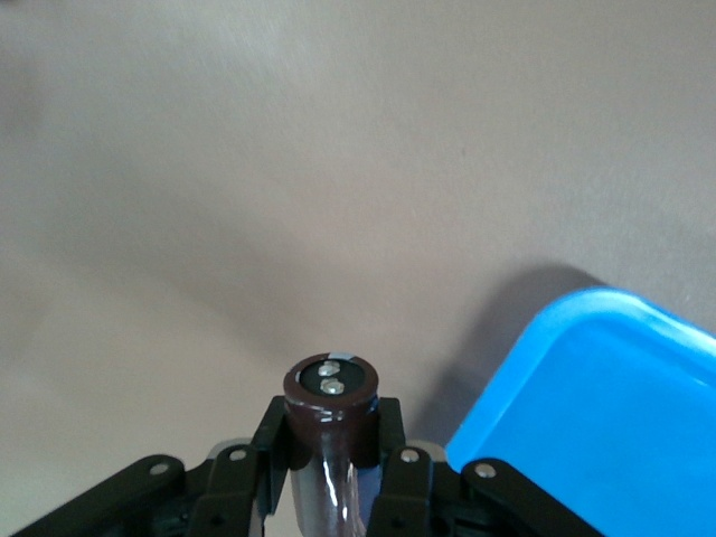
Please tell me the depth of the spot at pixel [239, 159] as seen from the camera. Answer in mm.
233
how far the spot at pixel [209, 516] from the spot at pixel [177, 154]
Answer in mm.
201
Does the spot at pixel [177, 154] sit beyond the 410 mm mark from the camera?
no
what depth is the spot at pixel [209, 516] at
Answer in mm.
86
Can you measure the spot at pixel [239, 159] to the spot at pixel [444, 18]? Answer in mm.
125
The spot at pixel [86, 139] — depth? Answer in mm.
240
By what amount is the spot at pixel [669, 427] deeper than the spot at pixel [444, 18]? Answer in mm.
32
